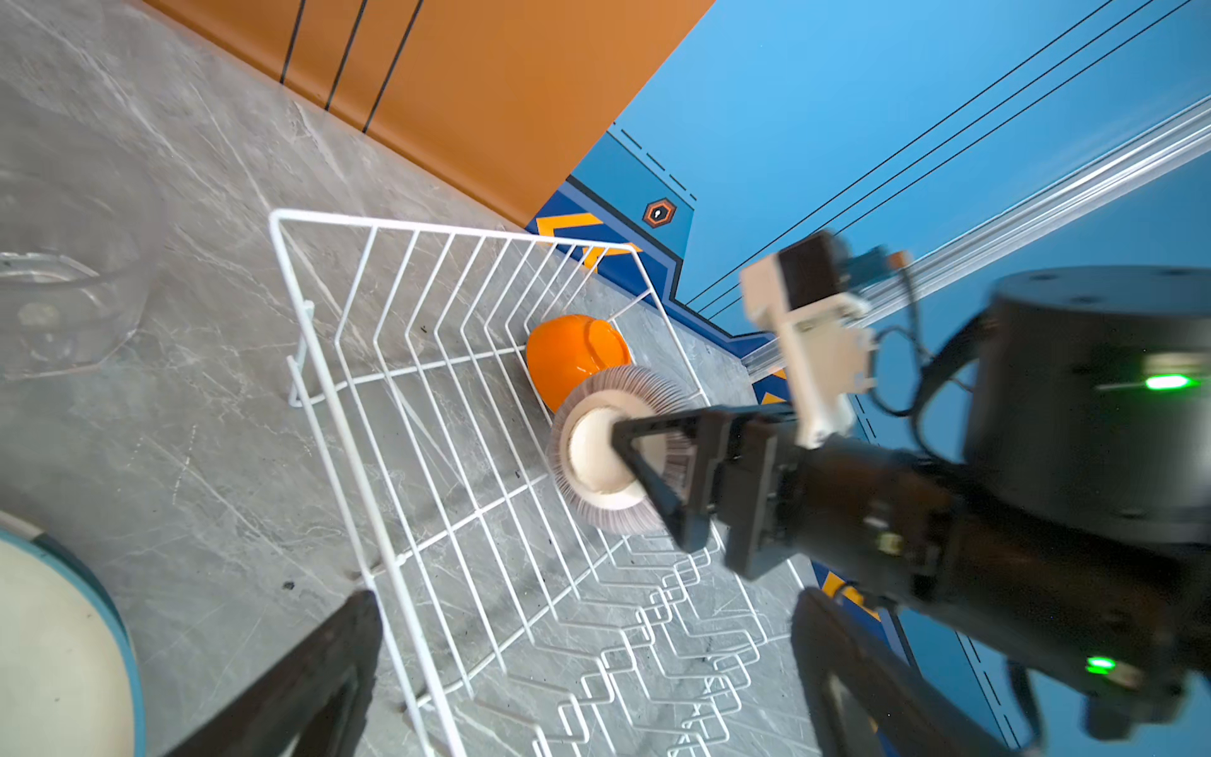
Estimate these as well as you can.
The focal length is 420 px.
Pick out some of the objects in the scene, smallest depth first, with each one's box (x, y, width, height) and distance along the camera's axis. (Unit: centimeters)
white wire dish rack: [269, 209, 548, 548], 31.1 cm
orange bowl: [526, 314, 106, 97], 39.2 cm

